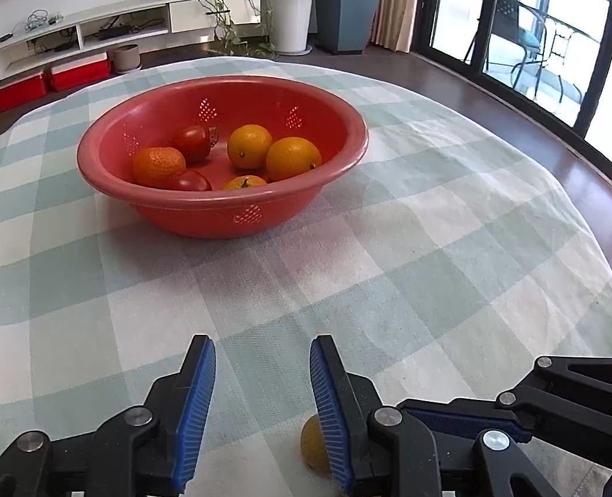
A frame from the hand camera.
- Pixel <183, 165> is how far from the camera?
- 9.9 inches
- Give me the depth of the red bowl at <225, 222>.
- 7.8 inches
